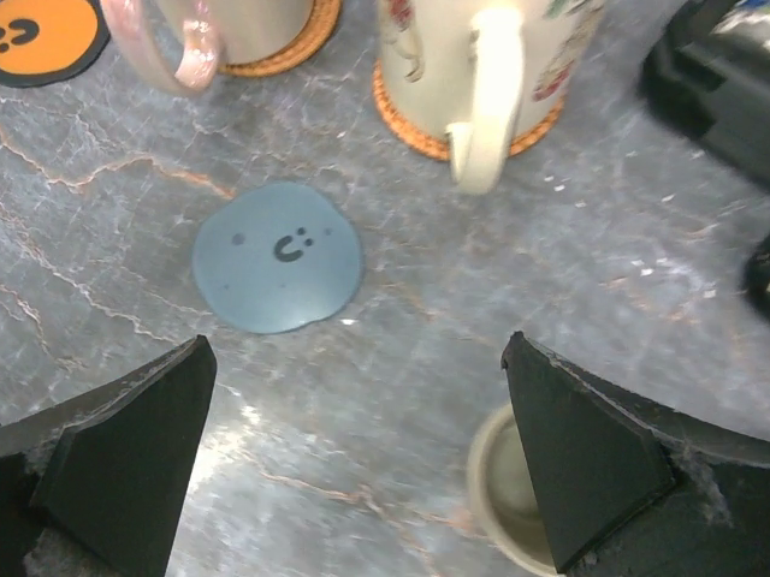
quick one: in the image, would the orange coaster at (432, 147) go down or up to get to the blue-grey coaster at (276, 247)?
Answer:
down
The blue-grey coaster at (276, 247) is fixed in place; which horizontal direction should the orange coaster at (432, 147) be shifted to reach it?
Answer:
left
